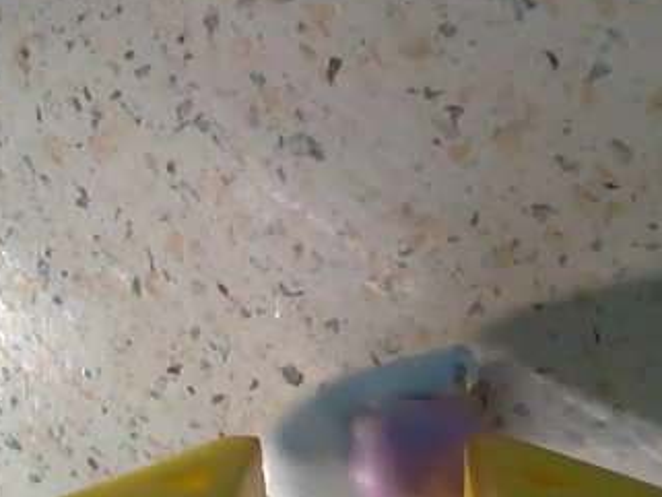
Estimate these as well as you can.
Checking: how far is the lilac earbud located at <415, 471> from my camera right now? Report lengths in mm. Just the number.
97

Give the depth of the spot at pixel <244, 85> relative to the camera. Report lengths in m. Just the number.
0.114

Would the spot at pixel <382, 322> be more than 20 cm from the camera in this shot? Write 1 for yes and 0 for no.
0

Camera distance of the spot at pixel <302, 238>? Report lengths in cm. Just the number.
11.8

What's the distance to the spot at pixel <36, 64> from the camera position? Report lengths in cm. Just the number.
13.1

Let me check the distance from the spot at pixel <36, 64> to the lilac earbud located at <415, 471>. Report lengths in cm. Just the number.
8.8

